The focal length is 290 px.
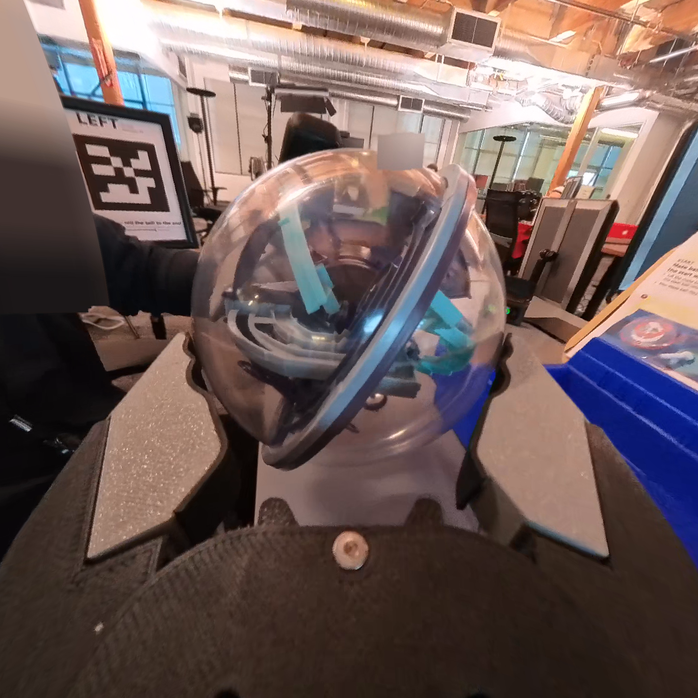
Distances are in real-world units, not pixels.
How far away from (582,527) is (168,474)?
0.284 ft

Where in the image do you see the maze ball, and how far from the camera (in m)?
[340,302], 0.099 m

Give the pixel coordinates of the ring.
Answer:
[396, 321]

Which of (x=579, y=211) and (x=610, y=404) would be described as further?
(x=579, y=211)

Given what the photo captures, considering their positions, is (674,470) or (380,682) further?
(674,470)

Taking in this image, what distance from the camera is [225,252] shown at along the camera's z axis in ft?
0.36

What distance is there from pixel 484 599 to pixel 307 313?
0.08 m

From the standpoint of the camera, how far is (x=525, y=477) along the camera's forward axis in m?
0.07

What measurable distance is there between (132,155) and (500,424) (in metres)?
0.95

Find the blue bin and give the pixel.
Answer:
[623,396]

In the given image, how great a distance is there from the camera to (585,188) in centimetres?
476.7

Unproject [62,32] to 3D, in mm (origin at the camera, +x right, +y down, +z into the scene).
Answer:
(-4134, -4564, 4223)

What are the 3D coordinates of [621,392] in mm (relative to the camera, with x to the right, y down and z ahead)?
(320, 51, 344)

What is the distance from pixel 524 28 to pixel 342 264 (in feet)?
22.39

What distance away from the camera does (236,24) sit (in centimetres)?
479.3

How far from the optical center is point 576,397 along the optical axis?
1.294 ft

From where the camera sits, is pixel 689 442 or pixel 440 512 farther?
pixel 689 442

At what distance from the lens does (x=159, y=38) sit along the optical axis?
4.87 metres

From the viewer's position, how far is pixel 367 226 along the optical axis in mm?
104

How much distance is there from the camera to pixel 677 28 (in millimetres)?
3938
